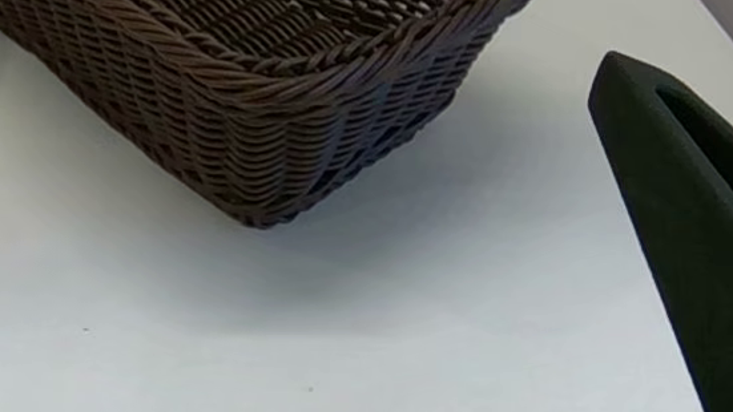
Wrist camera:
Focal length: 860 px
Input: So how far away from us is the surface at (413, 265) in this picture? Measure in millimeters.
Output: 351
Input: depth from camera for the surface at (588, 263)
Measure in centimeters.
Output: 36.4
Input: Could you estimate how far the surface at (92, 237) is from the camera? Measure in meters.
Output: 0.340
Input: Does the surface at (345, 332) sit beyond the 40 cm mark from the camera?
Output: No.
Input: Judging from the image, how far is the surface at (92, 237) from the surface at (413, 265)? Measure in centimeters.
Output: 12.9
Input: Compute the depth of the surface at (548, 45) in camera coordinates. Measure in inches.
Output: 18.4
